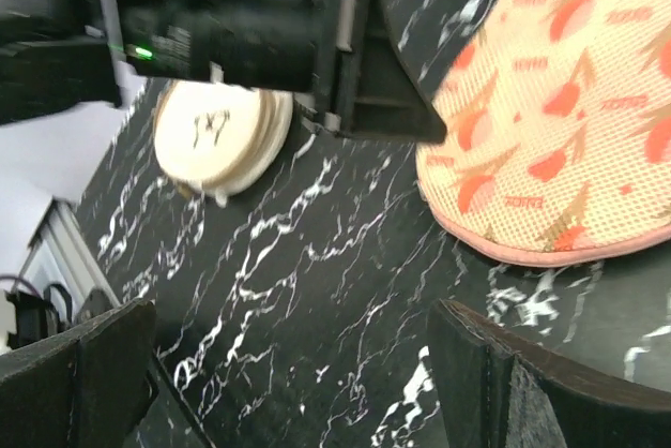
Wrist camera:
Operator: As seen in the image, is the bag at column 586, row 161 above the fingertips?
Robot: Yes.
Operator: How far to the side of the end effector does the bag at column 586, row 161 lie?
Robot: To line the gripper up with the bag at column 586, row 161, it needs to move 0.163 meters right.
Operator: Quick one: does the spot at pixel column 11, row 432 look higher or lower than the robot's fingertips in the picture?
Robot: In the picture, the spot at pixel column 11, row 432 appears lower than the robot's fingertips.
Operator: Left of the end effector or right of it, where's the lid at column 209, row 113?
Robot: Horizontally, the lid at column 209, row 113 is offset from the gripper to the left.
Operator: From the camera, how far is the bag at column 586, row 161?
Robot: From the viewpoint of this photo, the bag at column 586, row 161 is 0.259 meters away.
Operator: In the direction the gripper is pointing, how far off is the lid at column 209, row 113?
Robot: In the gripper's forward direction, the gap from the tips to the lid at column 209, row 113 measures 0.359 meters.
